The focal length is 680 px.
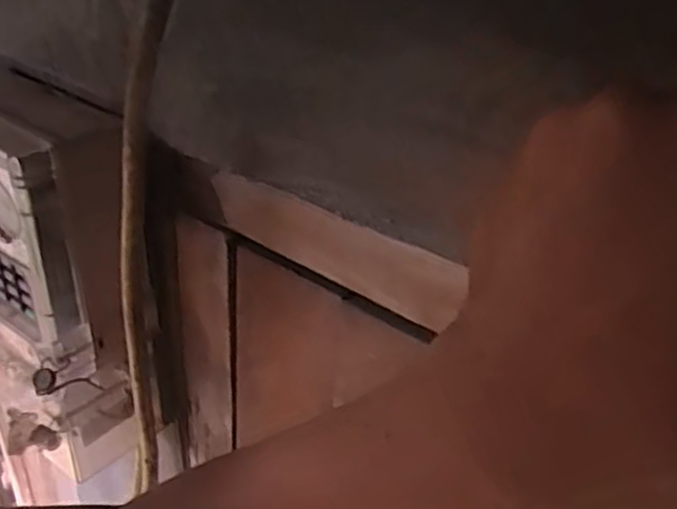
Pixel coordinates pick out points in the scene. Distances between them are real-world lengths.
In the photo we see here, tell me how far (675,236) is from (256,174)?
0.709ft

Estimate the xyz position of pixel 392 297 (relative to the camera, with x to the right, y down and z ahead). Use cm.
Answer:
(2.5, 1.9, 30.6)

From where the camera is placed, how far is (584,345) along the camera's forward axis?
0.494 ft

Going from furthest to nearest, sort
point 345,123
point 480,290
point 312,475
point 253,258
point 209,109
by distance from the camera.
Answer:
1. point 253,258
2. point 209,109
3. point 345,123
4. point 312,475
5. point 480,290

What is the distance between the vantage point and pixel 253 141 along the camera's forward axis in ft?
1.01

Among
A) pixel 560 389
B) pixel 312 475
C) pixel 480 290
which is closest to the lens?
pixel 560 389

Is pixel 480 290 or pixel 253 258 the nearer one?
pixel 480 290

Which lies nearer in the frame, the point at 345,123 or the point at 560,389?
the point at 560,389

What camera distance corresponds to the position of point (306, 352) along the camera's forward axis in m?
0.36

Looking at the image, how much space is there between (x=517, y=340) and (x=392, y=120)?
116 millimetres

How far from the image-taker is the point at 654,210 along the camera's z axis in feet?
0.46

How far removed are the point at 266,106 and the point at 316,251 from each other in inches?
2.90

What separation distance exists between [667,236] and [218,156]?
0.778 feet

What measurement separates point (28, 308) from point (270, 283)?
0.13 metres

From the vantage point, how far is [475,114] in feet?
0.76

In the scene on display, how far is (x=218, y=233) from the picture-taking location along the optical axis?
0.37 m

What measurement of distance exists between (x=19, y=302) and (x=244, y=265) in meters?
0.12

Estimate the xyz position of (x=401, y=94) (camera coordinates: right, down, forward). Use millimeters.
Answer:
(23, -58, 245)

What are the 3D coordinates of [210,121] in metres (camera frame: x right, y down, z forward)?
(-0.059, -0.062, 0.321)

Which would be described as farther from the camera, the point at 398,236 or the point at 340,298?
the point at 340,298

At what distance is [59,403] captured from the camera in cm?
39.5

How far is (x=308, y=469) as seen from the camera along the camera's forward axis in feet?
0.73

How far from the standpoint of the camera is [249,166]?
32.3 cm
